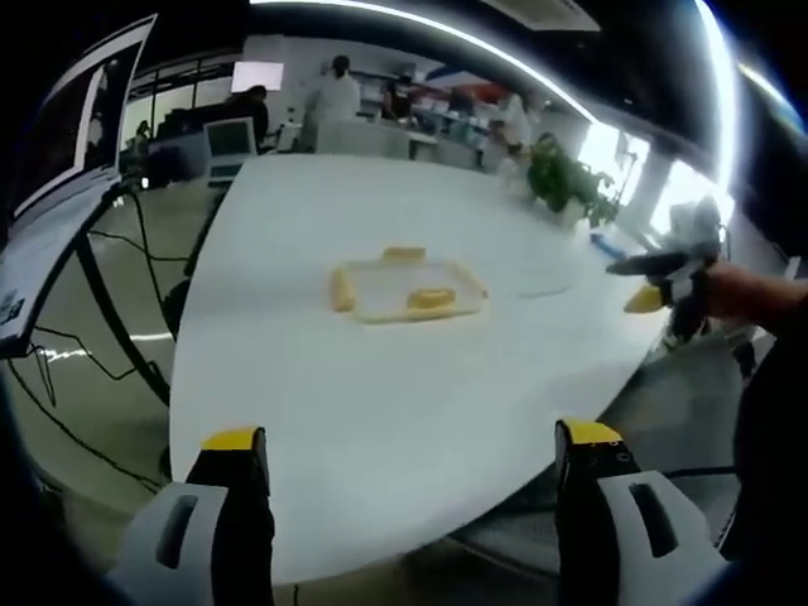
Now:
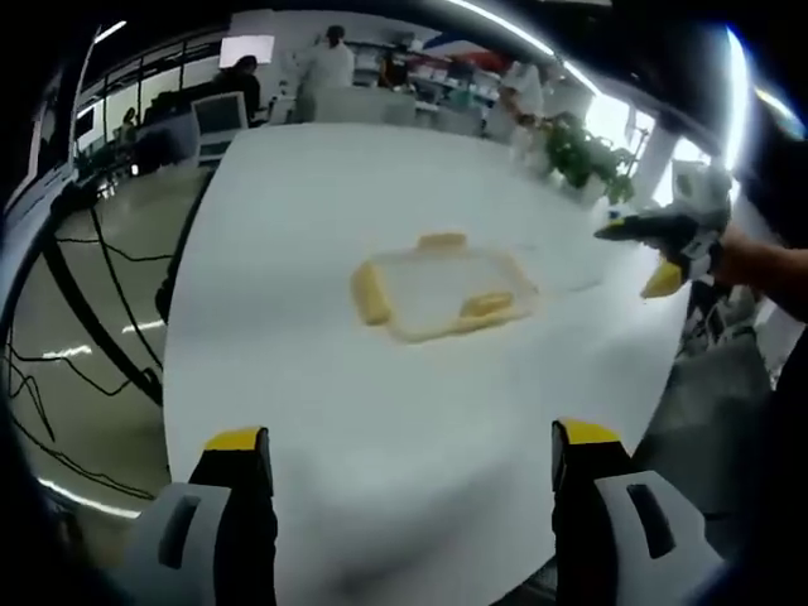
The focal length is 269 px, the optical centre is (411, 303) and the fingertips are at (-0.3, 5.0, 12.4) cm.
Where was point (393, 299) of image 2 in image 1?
[357, 293]
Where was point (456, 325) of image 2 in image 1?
[408, 315]
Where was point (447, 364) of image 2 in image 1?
[394, 341]
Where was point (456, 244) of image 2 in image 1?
[416, 255]
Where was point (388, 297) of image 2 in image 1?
[353, 292]
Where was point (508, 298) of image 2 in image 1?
[448, 294]
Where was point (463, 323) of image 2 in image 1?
[415, 314]
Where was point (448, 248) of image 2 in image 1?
[409, 258]
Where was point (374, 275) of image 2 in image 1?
[343, 276]
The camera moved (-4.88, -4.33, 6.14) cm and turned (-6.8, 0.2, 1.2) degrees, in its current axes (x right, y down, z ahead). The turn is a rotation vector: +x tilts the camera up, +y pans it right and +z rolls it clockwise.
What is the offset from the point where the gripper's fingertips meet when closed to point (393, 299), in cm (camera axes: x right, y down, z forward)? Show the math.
Match in image 1: (357, 293)
Lens distortion: small
Corrected for the turn = (357, 293) rotated by (6.8, -0.2, -1.2) degrees = (355, 262)
Disparity in x = 355 - 393 = -38 px
Pixels from centre = 355 - 411 = -56 px
Depth = (focal length * move right - pixels from centre * move ahead) / disparity = (269 * (-4.88) - (-56) * 6.14) / (-38) = (-1312.72 - (-343.84)) / (-38) = -968.88 / (-38) = 25.5 cm
Right of the camera = (x - centre x) * depth / focal length = (393 - 411) * 25.5 / 269 = -1.7 cm
Down from the camera = (y - centre y) * depth / focal length = (299 - 303) * 25.5 / 269 = -0.4 cm
From the fingertips = (right, down, depth) - fingertips = (-1.7, -0.4, 25.5) - (-0.3, 5.0, 12.4) = (-1.4, -5.4, 13.1) cm
Would closing now pinch that exact spot? no
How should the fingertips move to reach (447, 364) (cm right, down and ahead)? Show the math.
Match in image 1: (394, 341)
Lens distortion: small
Corrected for the turn = (394, 341) rotated by (6.8, -0.2, -1.2) degrees = (394, 309)
Disparity in y = 309 - 364 = -55 px
Pixels from centre = 309 - 303 = 6 px
Depth = (focal length * move down - pixels from centre * move ahead) / disparity = (269 * (-4.33) - 6 * 6.14) / (-55) = (-1164.77 - 36.84) / (-55) = -1201.61 / (-55) = 21.8 cm
Right of the camera = (x - centre x) * depth / focal length = (447 - 411) * 21.8 / 269 = 2.9 cm
Down from the camera = (y - centre y) * depth / focal length = (364 - 303) * 21.8 / 269 = 4.9 cm
From the fingertips = (right, down, depth) - fingertips = (2.9, 4.9, 21.8) - (-0.3, 5.0, 12.4) = (3.2, -0.1, 9.4) cm
Would closing now pinch that exact spot? no
